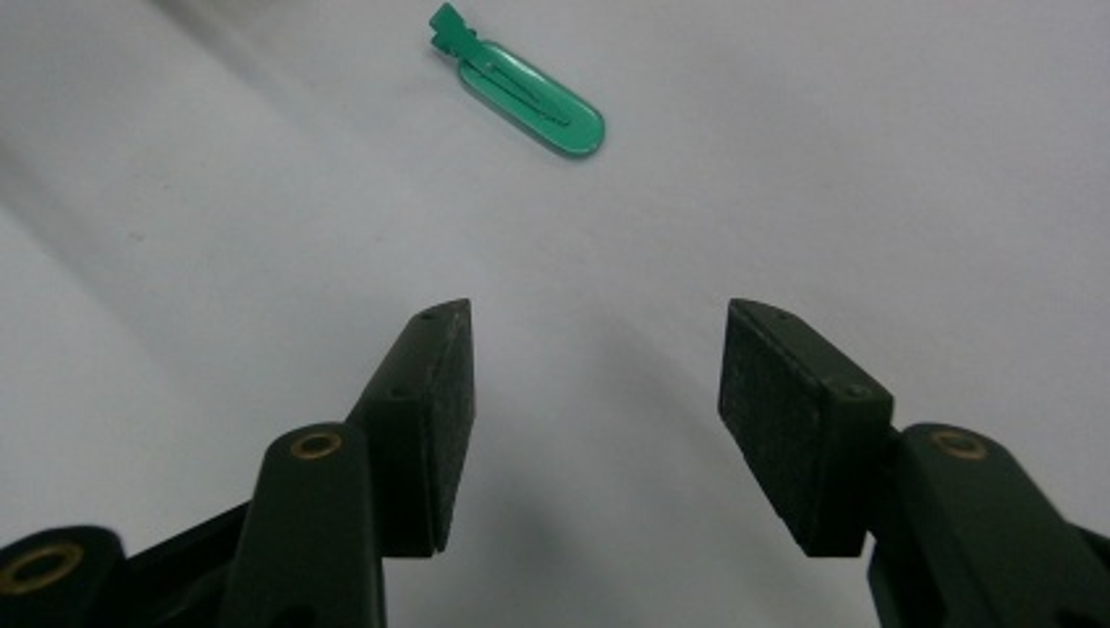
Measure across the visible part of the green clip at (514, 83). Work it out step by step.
Actual size ≈ 1.5 cm
Opposite edges: (497, 108), (529, 63)
Size in pixels = √((529 − 497)² + (108 − 63)²) = 55 px
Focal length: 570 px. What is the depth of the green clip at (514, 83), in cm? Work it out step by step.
Distance from the camera = focal length × actual size / size in pixels = 570 × 1.5 / 55 = 15.5 cm
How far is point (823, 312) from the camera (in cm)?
14.3
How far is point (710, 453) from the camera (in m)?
0.139
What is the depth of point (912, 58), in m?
0.152
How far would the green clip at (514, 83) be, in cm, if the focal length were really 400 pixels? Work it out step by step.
Distance from the camera = focal length × actual size / size in pixels = 400 × 1.5 / 55 = 10.9 cm
